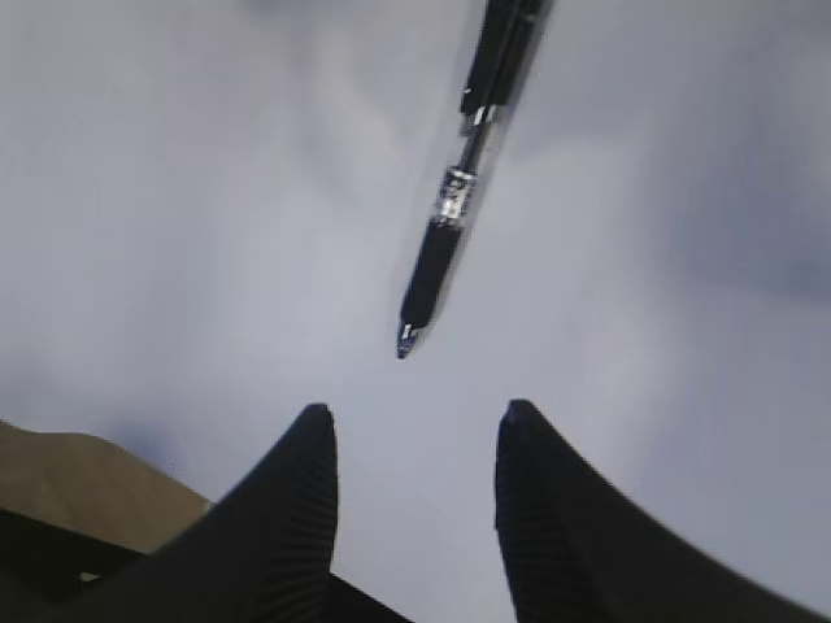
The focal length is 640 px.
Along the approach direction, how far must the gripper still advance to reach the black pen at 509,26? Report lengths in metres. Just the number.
0.104
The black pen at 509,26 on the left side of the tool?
no
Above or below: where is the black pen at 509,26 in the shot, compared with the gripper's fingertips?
above
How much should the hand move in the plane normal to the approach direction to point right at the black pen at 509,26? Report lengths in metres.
right 0.031; up 0.065
